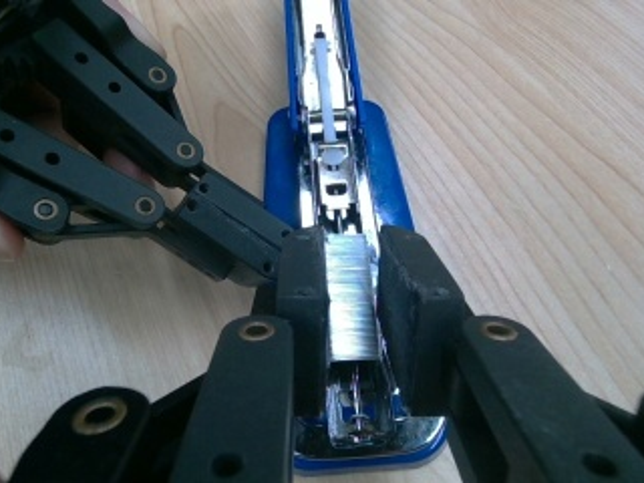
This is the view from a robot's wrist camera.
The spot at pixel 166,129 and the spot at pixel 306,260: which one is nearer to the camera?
spot at pixel 306,260
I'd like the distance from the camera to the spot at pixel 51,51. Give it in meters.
0.106
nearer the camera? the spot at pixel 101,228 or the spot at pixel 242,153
spot at pixel 101,228
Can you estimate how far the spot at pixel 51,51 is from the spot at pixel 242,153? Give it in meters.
0.084
